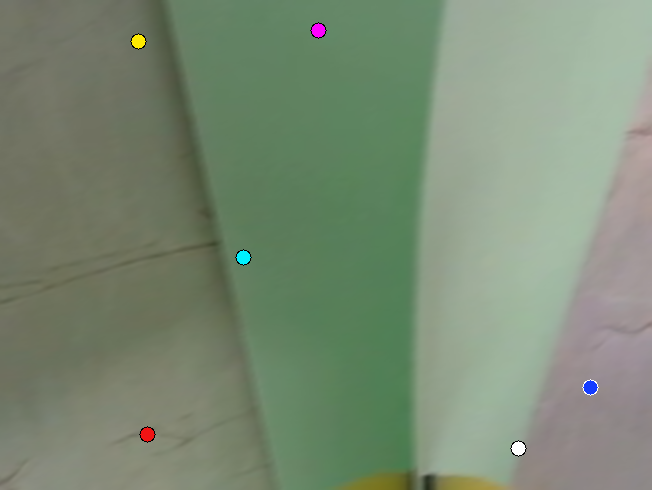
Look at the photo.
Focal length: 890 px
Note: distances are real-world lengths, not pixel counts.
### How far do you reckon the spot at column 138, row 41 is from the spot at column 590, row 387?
About 0.138 meters.

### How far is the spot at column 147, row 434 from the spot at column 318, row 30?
About 0.057 meters.

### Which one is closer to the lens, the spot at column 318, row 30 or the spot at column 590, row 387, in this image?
The spot at column 318, row 30.

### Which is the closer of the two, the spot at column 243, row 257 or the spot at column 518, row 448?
The spot at column 243, row 257.

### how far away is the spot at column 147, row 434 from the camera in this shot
About 0.119 meters.

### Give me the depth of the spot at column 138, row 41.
About 0.098 meters.

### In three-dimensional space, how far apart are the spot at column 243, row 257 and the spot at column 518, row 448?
About 0.093 meters.

